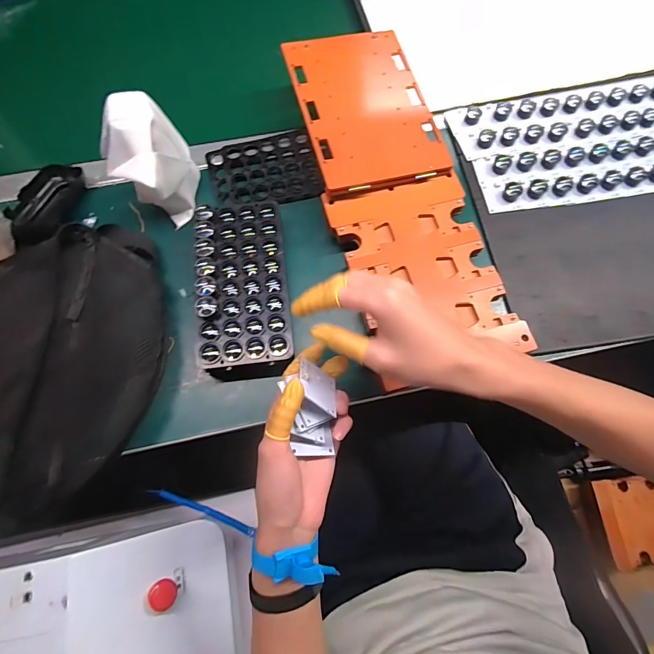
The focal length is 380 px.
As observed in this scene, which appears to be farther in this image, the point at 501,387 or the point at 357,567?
the point at 357,567

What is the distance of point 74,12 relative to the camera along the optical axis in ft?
2.235

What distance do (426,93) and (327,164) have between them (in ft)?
0.839

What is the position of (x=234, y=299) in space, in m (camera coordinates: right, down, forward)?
(-0.100, -0.030, 0.414)

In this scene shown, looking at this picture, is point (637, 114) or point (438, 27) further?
point (438, 27)

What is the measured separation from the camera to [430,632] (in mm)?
408

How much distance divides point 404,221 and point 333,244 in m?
0.090

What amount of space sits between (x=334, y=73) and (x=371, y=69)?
0.161ft

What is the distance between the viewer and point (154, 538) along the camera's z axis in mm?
433

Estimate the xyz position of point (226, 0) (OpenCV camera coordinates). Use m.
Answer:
(-0.182, -0.588, 0.687)

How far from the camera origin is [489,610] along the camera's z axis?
0.419m

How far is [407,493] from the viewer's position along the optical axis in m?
0.524

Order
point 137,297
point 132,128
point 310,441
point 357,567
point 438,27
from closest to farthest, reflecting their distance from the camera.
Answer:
point 310,441 < point 132,128 < point 137,297 < point 357,567 < point 438,27

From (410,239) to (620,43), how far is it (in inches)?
19.84

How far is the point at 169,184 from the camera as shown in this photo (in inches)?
17.01

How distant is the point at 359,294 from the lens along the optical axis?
28.7 centimetres

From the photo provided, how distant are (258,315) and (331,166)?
0.644 feet

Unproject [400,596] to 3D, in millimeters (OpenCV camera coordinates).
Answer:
(83, 304, 430)

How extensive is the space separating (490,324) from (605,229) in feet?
0.730

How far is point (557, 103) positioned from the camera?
1.737 ft

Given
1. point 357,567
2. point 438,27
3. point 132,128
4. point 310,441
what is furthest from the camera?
point 438,27

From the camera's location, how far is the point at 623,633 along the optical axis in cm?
72.4

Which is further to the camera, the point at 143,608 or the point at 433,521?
the point at 433,521
